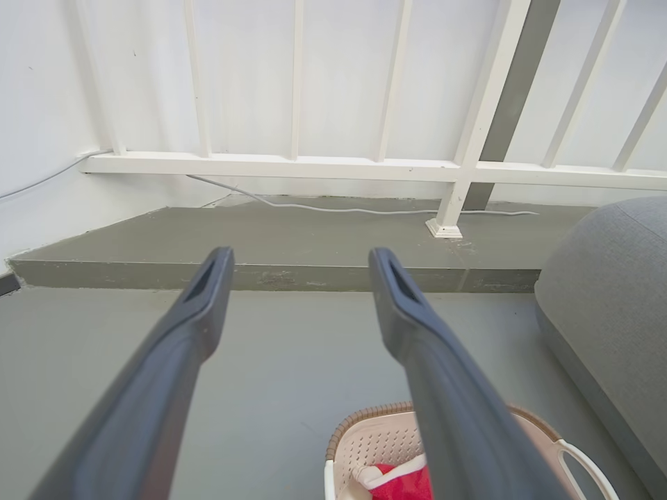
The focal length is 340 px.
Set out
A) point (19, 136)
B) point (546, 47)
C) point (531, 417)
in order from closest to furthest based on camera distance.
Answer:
point (531, 417) < point (19, 136) < point (546, 47)

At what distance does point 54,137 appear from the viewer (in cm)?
59.6

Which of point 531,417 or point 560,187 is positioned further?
point 560,187

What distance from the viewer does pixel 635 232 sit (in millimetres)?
526

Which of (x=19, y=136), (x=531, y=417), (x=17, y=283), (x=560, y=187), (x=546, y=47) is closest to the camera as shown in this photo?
(x=531, y=417)

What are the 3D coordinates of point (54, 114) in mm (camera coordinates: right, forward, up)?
(-541, 577, 264)

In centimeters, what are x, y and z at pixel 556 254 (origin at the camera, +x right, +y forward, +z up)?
(39.4, 64.9, -0.7)

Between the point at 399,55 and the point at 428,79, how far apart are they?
0.31 m

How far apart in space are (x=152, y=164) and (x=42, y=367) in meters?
0.45

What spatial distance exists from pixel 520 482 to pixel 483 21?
41.56 inches

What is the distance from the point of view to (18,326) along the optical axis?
59.9 centimetres

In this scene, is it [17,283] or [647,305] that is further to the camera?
[17,283]

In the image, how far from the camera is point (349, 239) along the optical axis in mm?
846

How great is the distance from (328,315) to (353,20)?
0.70 meters

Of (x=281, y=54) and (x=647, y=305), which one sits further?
(x=281, y=54)

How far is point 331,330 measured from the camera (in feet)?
2.31

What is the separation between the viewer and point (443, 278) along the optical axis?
807 mm

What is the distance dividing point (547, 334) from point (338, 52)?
0.78 meters

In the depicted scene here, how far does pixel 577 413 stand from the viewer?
62.8cm

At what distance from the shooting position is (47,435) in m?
0.47

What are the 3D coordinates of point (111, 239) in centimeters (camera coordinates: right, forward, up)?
(-52.3, 73.7, 2.5)

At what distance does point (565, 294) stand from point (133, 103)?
3.030 feet

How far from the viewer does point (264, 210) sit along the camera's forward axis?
0.92 m
